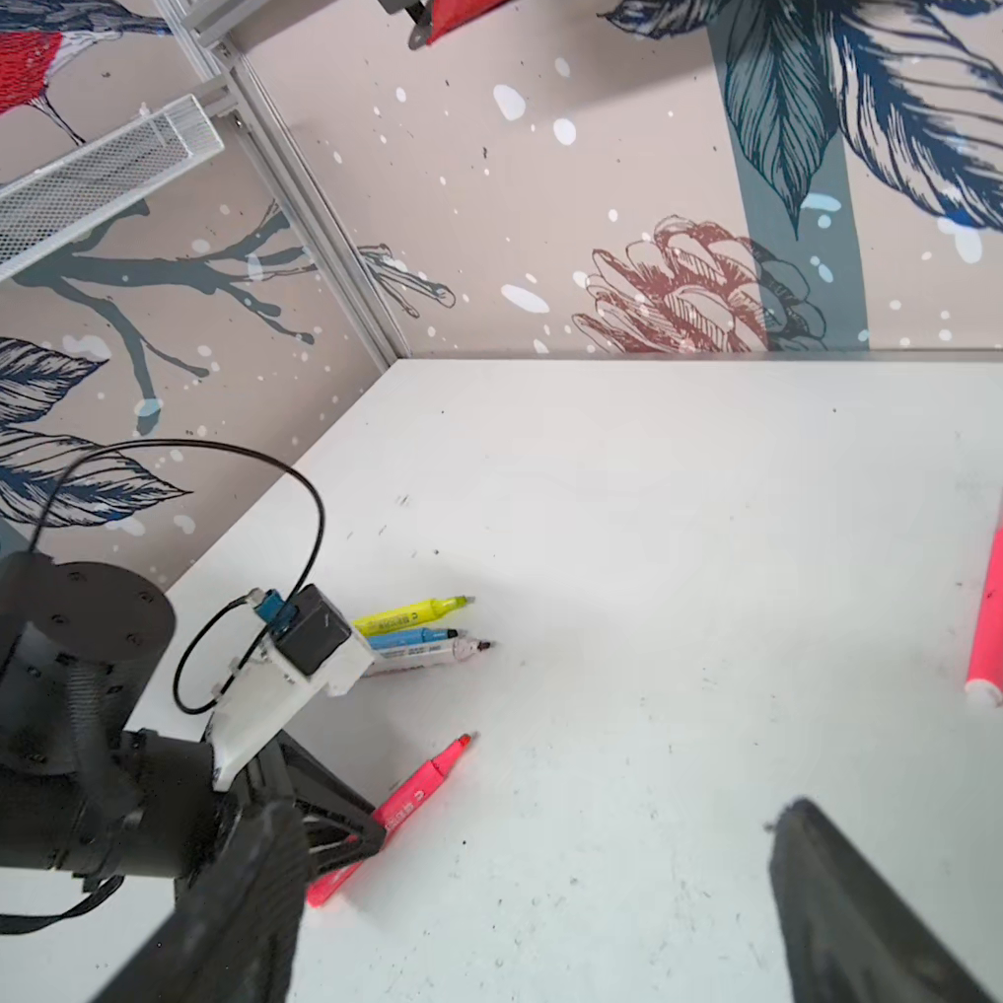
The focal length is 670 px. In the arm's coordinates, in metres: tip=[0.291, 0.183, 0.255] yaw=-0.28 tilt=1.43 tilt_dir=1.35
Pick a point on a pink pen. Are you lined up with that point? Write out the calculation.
Pink pen: at (988, 678)
Spot straight below the gripper: below the image
Offset right in the image ≈ 0.139 m
Offset up in the image ≈ 0.146 m
Image right, in the arm's axes = (cos(yaw), sin(yaw)) = (cos(-0.28), sin(-0.28)) = (0.961, -0.276)
Image up, in the arm's axes = (-sin(yaw), cos(yaw)) = (0.276, 0.961)
Move = offset right × image right + offset up × image up = 0.139 × (0.961, -0.276) + 0.146 × (0.276, 0.961) = (0.174, 0.102) m
New position = tip + move = (0.291, 0.183) + (0.174, 0.102) = (0.465, 0.285) m
Distance to move = √(0.174² + 0.102²) = 0.202 m
Lined up (within 0.02 m)? 0.202 ≥ 0.02, so no
